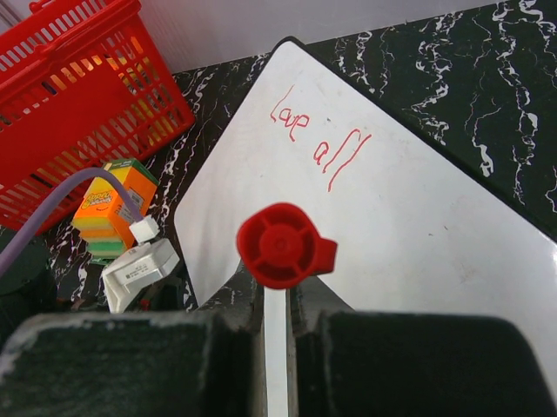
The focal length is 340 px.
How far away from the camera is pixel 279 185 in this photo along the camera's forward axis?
0.329m

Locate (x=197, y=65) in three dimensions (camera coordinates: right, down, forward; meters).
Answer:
(-0.200, -0.345, 0.797)

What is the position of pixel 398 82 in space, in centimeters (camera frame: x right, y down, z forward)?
(18.3, -20.6, 53.5)

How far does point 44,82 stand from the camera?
0.492m

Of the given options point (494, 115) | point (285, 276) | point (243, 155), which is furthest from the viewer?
point (494, 115)

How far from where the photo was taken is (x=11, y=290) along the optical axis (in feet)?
0.752

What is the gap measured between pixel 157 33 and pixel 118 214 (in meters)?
0.466

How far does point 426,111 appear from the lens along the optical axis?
0.481 metres

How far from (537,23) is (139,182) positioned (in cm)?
65.8

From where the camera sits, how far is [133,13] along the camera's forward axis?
476 millimetres

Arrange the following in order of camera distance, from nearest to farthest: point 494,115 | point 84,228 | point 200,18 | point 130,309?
1. point 130,309
2. point 494,115
3. point 84,228
4. point 200,18

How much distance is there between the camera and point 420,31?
58.8 centimetres

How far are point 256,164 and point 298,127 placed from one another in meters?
0.064

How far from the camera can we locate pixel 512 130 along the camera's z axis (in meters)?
0.417

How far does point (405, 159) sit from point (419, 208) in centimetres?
3.8

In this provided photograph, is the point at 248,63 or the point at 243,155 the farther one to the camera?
the point at 248,63

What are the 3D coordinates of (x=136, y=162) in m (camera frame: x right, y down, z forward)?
(-0.237, -0.080, 0.552)

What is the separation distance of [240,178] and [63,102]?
335 millimetres

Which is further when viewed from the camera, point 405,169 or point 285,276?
point 405,169

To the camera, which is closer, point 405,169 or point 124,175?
point 405,169

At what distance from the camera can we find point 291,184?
0.318 metres

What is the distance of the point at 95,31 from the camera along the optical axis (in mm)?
464

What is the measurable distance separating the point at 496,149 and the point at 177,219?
43.4cm
